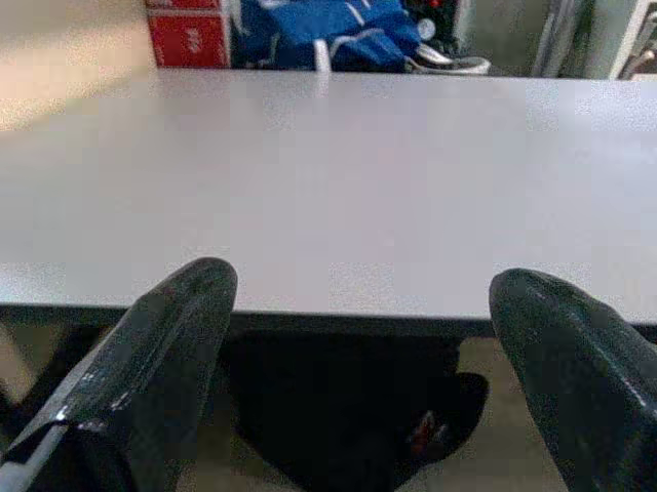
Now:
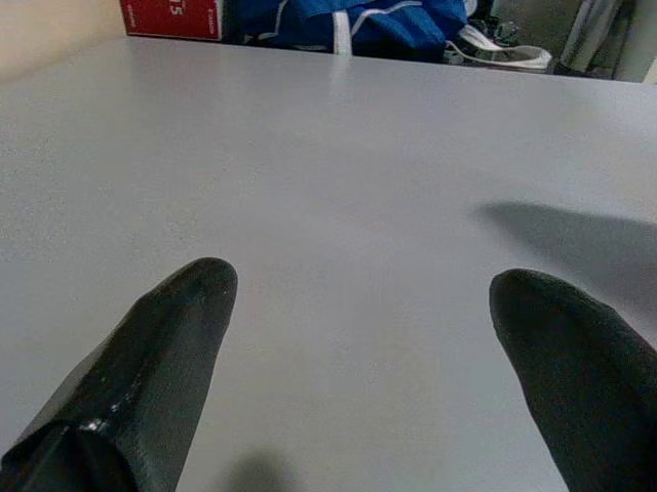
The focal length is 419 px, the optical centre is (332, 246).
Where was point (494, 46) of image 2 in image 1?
[445, 59]
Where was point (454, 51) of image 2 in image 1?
[412, 65]
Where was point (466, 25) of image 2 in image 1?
[420, 44]
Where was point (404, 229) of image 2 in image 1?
[343, 164]
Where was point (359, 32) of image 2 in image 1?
[337, 55]
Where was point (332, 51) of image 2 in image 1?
[314, 70]
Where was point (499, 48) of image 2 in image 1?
[449, 60]
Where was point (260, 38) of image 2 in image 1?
[259, 64]
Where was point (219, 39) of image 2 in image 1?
[228, 66]
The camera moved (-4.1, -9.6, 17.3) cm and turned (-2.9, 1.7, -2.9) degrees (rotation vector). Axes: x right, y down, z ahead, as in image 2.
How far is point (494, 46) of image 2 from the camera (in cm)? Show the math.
Same point in image 1: (445, 59)
Lens distortion: small
With the camera's turn undone = (445, 59) rotated by (2.9, -1.7, 2.9) degrees = (444, 40)
Shift in x = 444 - 494 = -50 px
Pixels from centre = 444 - 332 = 112 px
Depth = (focal length * move right - pixels from centre * move ahead) / shift = (419 * (-4.1) - 112 * 17.3) / (-50) = (-1717.9 - 1937.6) / (-50) = -3655.5 / (-50) = 73.1 cm
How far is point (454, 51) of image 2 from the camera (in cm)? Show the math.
Same point in image 1: (412, 65)
Lens distortion: small
With the camera's turn undone = (412, 65) rotated by (2.9, -1.7, 2.9) degrees = (411, 44)
Shift in x = 411 - 454 = -43 px
Pixels from centre = 411 - 332 = 79 px
Depth = (focal length * move right - pixels from centre * move ahead) / shift = (419 * (-4.1) - 79 * 17.3) / (-43) = (-1717.9 - 1366.7) / (-43) = -3084.6 / (-43) = 71.7 cm
